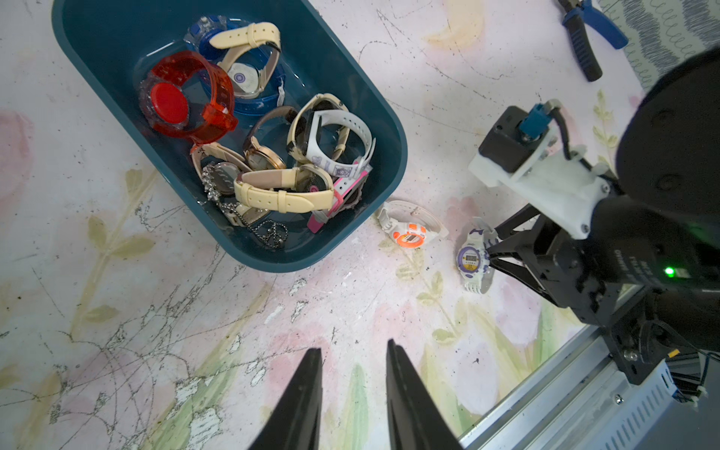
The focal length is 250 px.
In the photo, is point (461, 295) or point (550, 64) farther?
point (550, 64)

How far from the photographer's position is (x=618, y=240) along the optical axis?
15.9cm

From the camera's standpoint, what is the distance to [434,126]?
0.996 ft

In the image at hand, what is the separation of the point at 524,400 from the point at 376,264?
0.212m

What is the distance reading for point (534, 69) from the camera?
0.370 meters

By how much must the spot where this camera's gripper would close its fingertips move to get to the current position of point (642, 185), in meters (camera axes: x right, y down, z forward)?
(0.119, -0.064, 0.009)

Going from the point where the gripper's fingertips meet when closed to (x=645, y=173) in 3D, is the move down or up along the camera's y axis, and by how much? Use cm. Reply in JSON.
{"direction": "up", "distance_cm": 6.8}

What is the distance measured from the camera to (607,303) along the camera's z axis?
17.8 cm

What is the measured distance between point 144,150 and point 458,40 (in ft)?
1.231

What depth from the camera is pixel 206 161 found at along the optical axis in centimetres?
22.1

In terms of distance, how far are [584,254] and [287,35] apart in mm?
302

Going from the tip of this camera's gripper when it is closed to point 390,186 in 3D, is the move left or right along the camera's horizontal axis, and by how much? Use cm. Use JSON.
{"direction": "right", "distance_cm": 2.8}

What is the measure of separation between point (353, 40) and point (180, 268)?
0.942 feet

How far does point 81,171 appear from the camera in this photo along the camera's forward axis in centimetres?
20.2

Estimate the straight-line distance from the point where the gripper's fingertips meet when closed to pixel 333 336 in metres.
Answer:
0.145

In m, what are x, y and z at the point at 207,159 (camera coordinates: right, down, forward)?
(-0.129, -0.049, 0.222)

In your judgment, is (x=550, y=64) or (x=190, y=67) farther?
(x=550, y=64)

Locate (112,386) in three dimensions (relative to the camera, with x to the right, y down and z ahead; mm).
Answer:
(-176, 115, 184)

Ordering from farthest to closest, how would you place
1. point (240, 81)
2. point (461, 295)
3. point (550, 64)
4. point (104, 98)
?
point (550, 64), point (461, 295), point (240, 81), point (104, 98)

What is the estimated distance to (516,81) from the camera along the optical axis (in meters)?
0.356

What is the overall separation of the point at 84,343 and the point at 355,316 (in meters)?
0.205

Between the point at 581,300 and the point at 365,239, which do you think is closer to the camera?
the point at 581,300

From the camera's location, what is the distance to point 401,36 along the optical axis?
31.5 centimetres

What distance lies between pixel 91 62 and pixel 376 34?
26.9 cm

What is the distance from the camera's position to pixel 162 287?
203mm

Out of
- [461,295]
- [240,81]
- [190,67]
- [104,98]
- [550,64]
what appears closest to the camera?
[104,98]

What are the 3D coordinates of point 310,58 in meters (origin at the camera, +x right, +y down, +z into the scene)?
(-0.042, -0.143, 0.241)
